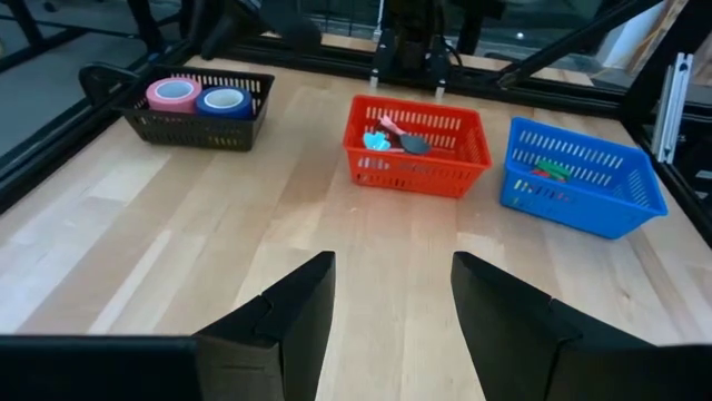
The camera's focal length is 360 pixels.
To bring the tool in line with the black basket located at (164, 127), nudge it left.
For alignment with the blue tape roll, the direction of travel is left.
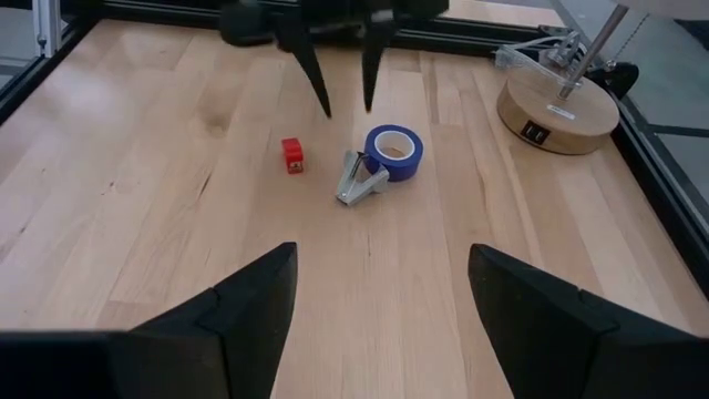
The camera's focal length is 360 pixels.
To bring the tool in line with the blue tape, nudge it right.
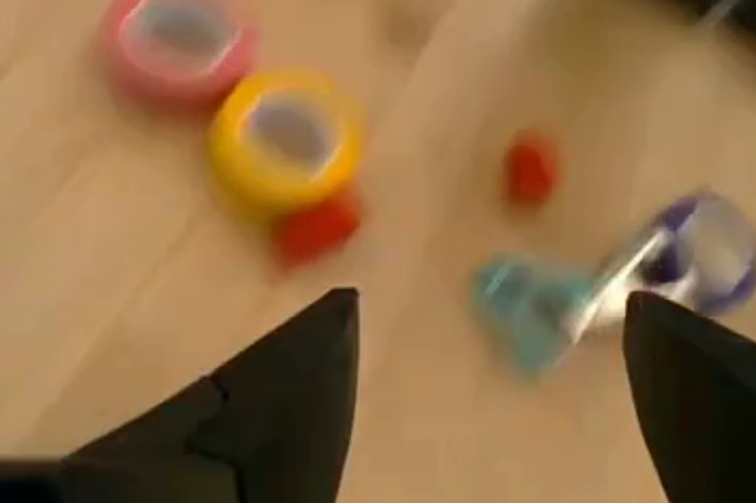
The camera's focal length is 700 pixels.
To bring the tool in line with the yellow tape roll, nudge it left.
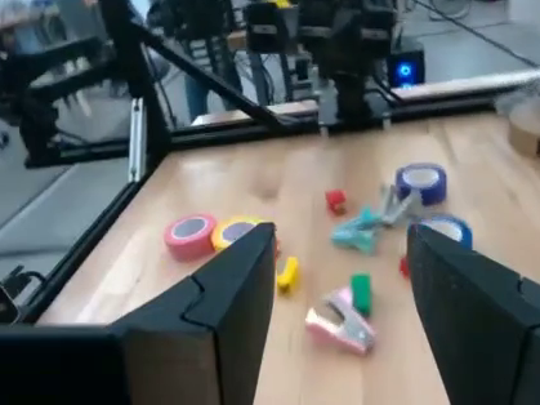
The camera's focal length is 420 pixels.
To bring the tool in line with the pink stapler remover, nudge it right.
